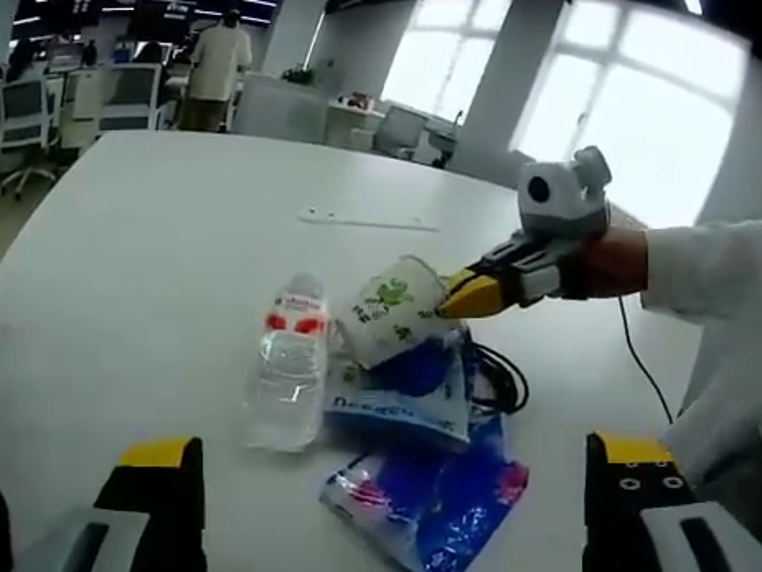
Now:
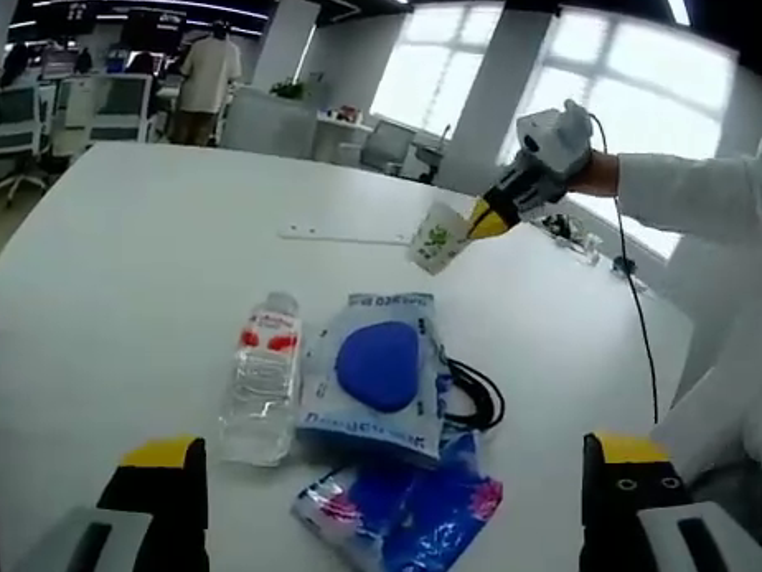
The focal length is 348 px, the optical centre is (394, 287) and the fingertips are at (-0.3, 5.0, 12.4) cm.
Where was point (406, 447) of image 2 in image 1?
[436, 431]
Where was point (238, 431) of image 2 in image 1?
[264, 416]
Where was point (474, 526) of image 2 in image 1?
[500, 511]
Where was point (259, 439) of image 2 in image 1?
[287, 424]
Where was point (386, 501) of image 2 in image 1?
[417, 486]
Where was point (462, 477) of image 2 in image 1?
[489, 461]
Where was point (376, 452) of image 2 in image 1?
[406, 436]
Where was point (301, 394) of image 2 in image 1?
[328, 378]
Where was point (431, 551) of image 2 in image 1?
[460, 536]
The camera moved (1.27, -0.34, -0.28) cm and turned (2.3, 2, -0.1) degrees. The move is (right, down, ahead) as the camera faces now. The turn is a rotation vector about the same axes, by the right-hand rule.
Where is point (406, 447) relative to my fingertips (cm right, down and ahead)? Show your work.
Same point in image 1: (436, 431)
Lens distortion: too large to triangulate
Depth by eye ~ 21.9 cm
Right of the camera ~ 0.8 cm
Down from the camera ~ 10.9 cm
Offset = (right, down, depth) - fingertips = (0.8, 10.9, 21.9) - (-0.3, 5.0, 12.4) = (1.1, 5.9, 9.5) cm
Between the fingers? no
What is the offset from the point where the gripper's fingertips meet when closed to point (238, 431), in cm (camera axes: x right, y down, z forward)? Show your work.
Same point in image 1: (264, 416)
Lens distortion: too large to triangulate
Depth by eye ~ 19.7 cm
Right of the camera ~ -10.2 cm
Down from the camera ~ 9.4 cm
Offset = (right, down, depth) - fingertips = (-10.2, 9.4, 19.7) - (-0.3, 5.0, 12.4) = (-9.9, 4.4, 7.3) cm
Between the fingers? no
